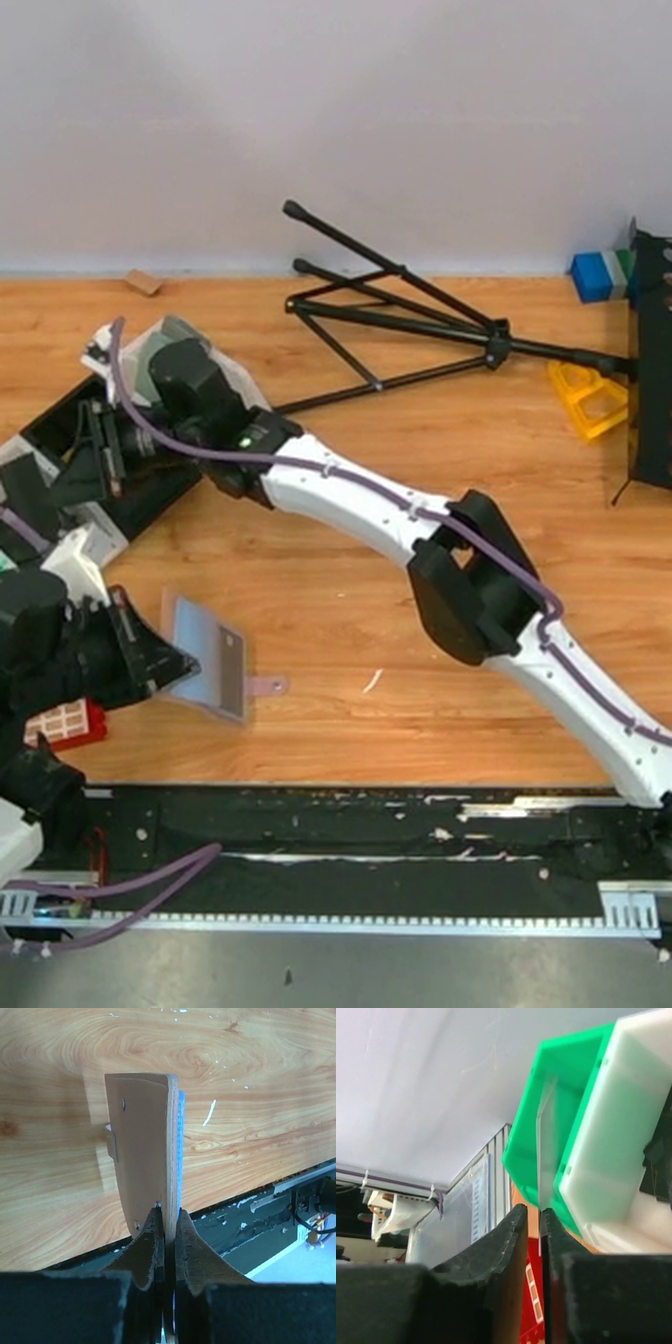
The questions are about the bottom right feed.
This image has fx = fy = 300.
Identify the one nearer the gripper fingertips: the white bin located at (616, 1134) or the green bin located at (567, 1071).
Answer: The answer is the white bin.
